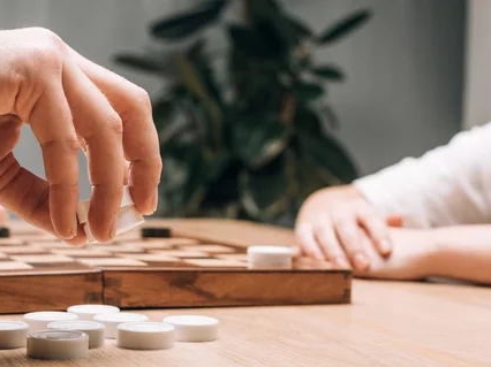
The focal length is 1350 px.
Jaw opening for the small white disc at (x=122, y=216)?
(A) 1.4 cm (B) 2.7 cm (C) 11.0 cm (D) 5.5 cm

(B) 2.7 cm

